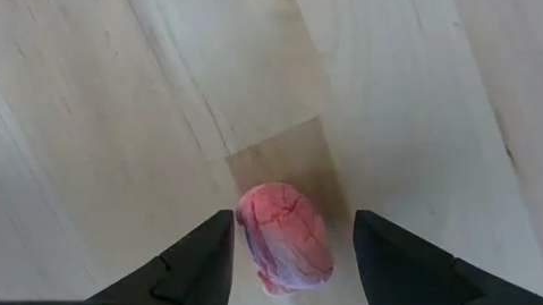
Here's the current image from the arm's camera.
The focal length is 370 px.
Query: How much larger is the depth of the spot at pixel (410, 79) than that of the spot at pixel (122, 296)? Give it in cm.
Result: The range offset of the spot at pixel (410, 79) beyond the spot at pixel (122, 296) is 5.6 centimetres.
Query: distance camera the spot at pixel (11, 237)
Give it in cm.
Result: The photo places the spot at pixel (11, 237) at a depth of 10.9 centimetres.
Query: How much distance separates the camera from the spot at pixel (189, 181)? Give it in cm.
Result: The z-distance from the camera to the spot at pixel (189, 181) is 11.1 centimetres.
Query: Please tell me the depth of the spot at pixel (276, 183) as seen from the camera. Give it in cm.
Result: The spot at pixel (276, 183) appears at a camera distance of 10.5 centimetres.
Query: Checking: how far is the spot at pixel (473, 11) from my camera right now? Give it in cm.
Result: The spot at pixel (473, 11) sits 11.3 centimetres from the camera.
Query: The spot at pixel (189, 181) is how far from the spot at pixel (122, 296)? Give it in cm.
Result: The distance separating the spot at pixel (122, 296) and the spot at pixel (189, 181) is roughly 5.6 centimetres.
